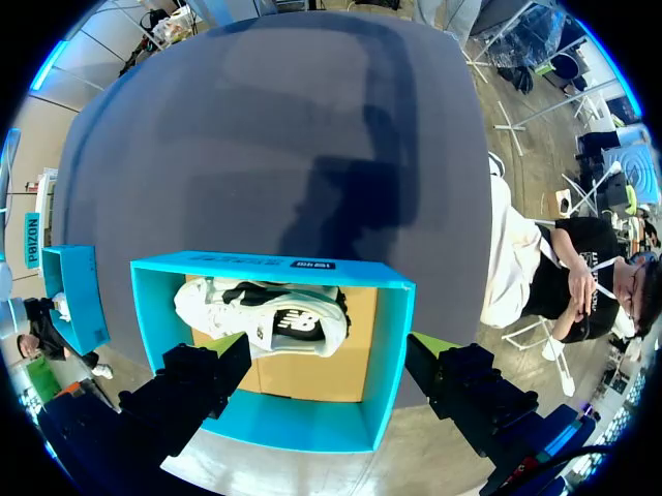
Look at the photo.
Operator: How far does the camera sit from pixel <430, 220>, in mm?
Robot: 348 mm from the camera.
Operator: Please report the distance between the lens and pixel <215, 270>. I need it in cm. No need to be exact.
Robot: About 21 cm.
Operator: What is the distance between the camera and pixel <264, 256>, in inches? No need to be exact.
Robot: Maybe 13 in.
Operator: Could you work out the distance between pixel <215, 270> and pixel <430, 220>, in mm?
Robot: Straight line: 335 mm.
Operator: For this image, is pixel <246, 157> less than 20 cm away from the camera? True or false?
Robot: false
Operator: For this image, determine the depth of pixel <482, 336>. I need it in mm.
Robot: I'd say 1191 mm.
